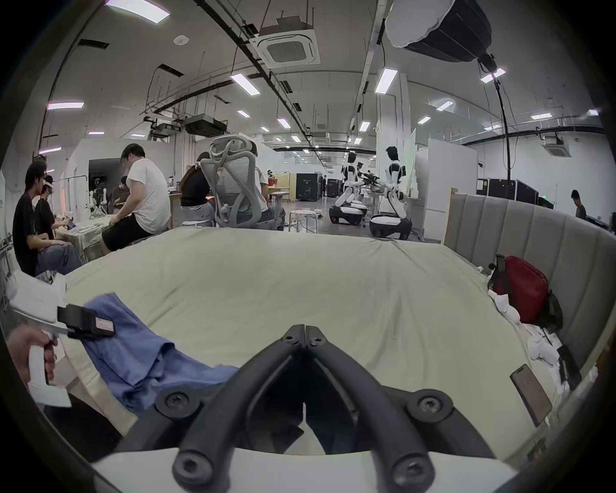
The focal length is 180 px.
### Which lies at a shorter distance from the camera: the surface at column 400, row 338 or the surface at column 284, row 118?
Options: the surface at column 284, row 118 | the surface at column 400, row 338
the surface at column 400, row 338

### Which lies at a shorter distance from the camera: the surface at column 237, row 315 or the surface at column 337, row 174?
Options: the surface at column 237, row 315 | the surface at column 337, row 174
the surface at column 237, row 315

### Which lies at a shorter distance from the camera: the surface at column 190, row 207 or the surface at column 420, row 104?
Options: the surface at column 420, row 104 | the surface at column 190, row 207
the surface at column 190, row 207

### Please report the distance between the lens and the surface at column 204, row 103.
Options: 4.94 metres | 3.49 metres
4.94 metres

### In three-dimensional space, how far apart are the surface at column 337, row 174 and the surface at column 420, row 104?
Options: 11.93 metres | 2.78 metres | 4.52 metres | 7.34 metres
4.52 metres

